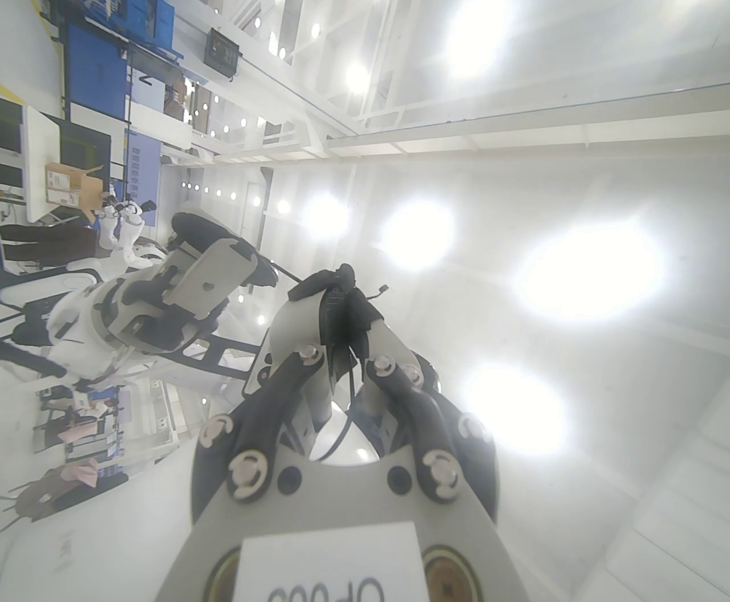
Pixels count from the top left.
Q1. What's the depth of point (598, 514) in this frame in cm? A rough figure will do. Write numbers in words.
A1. Three hundred twenty-two centimetres.

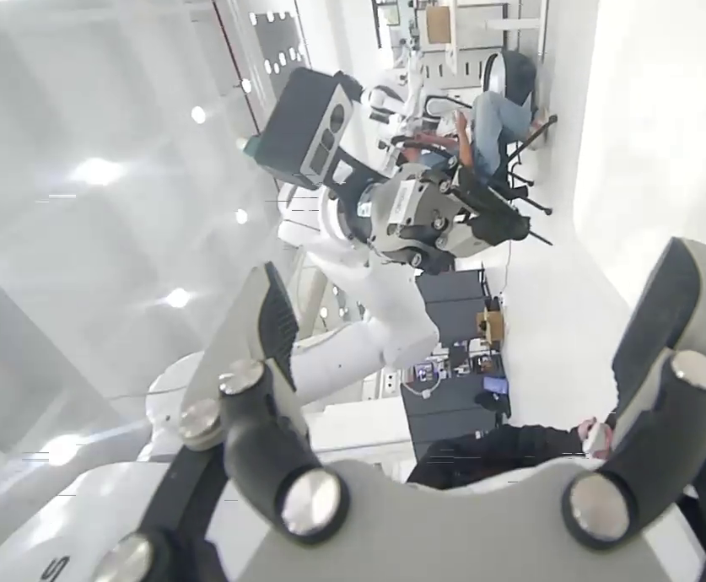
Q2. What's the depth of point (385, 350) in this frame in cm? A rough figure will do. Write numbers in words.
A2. Sixty centimetres.

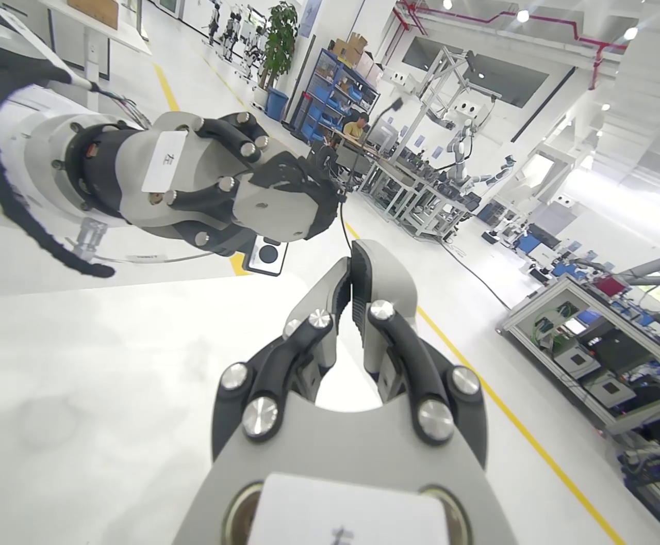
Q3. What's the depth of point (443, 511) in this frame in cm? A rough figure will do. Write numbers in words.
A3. Four centimetres.

